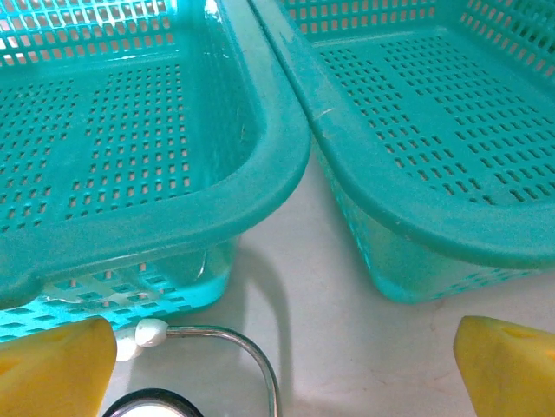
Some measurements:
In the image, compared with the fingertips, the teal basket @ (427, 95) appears higher.
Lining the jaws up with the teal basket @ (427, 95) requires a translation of 11.8 centimeters right and 3.5 centimeters up.
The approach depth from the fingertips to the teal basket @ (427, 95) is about 22.0 centimeters.
